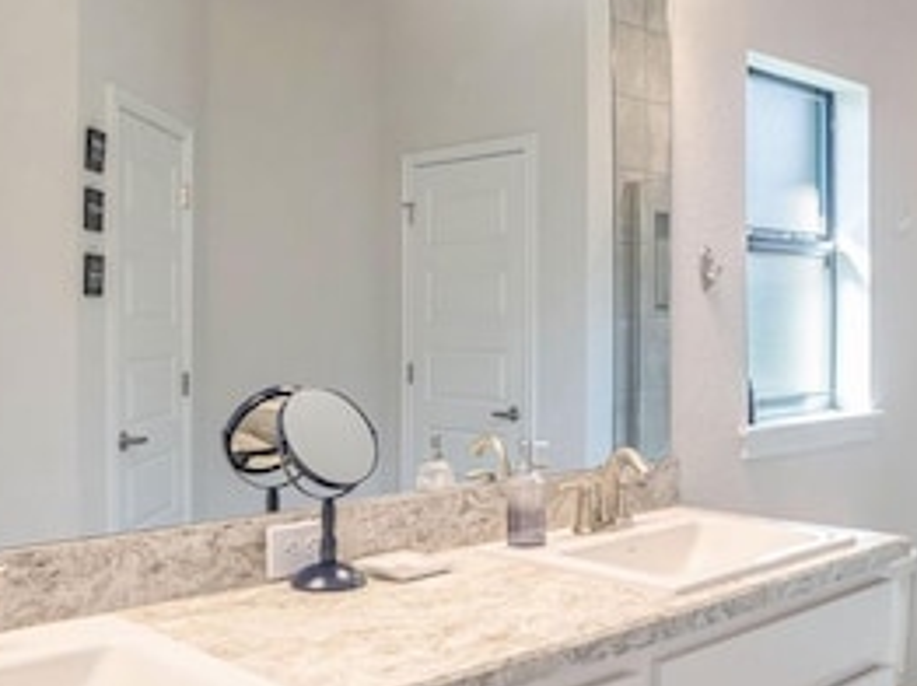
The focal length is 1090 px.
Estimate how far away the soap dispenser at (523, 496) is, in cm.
198.0
